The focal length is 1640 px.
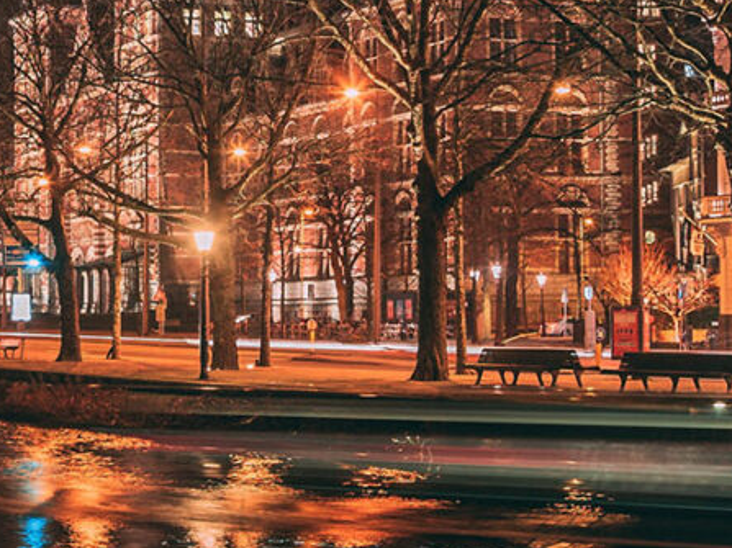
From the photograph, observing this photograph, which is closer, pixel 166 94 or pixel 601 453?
pixel 601 453

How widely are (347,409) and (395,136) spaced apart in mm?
44815

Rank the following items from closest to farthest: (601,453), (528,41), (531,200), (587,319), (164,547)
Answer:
(164,547) → (601,453) → (528,41) → (587,319) → (531,200)

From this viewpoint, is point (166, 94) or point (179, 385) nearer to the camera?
point (179, 385)

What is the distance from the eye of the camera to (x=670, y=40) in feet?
92.3

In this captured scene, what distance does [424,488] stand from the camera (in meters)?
17.2

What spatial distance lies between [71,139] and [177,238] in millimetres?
11454

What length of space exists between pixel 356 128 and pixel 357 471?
46995mm

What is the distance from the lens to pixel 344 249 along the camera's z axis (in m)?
77.1

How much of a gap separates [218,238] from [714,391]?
13.1 meters

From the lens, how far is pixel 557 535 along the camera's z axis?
14076 mm

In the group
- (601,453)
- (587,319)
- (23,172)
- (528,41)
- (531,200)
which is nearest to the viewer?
(601,453)

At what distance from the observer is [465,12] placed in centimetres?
3329

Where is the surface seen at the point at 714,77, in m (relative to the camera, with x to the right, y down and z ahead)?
(5.80, -3.27, 27.15)

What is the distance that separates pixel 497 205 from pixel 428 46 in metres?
37.5

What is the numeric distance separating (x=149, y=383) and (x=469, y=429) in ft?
42.5

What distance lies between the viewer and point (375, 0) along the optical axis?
3228cm

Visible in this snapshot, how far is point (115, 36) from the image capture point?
149 ft

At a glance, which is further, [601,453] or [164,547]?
[601,453]

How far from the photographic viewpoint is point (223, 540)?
1366cm

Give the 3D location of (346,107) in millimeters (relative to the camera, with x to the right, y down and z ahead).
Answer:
(-696, -5897, 57523)

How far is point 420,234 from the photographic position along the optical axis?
3310cm

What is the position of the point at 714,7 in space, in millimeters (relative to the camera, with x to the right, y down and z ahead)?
(5584, -4276, 26094)
